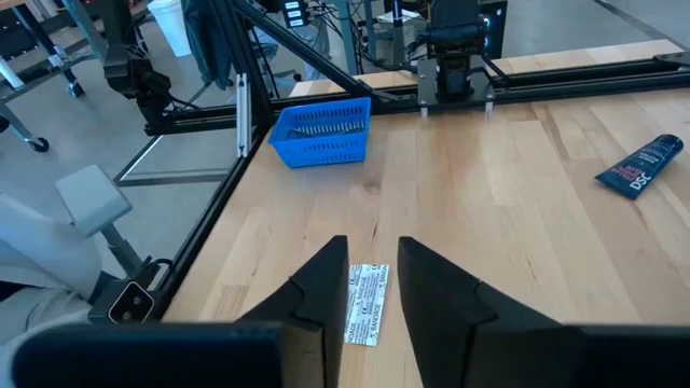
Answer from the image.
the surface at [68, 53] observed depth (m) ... 3.57
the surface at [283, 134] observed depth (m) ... 0.58
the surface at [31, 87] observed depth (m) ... 3.33
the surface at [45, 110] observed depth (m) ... 3.67
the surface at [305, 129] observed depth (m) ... 0.62
